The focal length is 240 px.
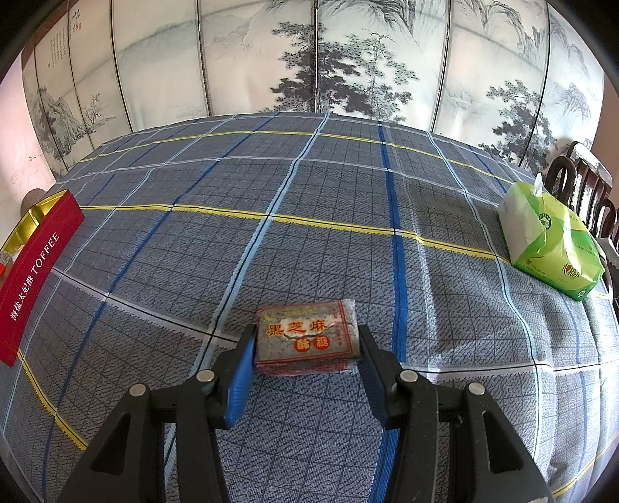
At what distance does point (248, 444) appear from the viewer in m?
0.088

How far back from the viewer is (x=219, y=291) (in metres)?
0.144

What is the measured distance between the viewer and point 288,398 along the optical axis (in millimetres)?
104

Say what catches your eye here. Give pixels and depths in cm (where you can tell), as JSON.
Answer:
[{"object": "sesame candy block", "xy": [307, 336], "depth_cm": 10.4}, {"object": "green tissue pack", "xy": [553, 243]}]

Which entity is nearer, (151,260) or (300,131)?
(151,260)

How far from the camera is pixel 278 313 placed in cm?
11.3

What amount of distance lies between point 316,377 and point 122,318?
0.136 metres

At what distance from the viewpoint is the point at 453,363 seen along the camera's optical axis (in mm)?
108

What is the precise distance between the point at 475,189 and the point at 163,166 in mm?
434

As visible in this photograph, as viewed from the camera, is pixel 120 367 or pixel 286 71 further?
pixel 286 71

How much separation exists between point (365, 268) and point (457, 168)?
267 mm

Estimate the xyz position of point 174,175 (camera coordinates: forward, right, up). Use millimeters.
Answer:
(254, -166, 117)

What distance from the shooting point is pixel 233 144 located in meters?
0.307

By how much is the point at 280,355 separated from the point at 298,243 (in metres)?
0.091

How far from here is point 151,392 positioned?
6.4 centimetres

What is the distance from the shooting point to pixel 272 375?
103 millimetres

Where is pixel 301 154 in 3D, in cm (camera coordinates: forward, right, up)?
(27.2, -0.3, 13.9)
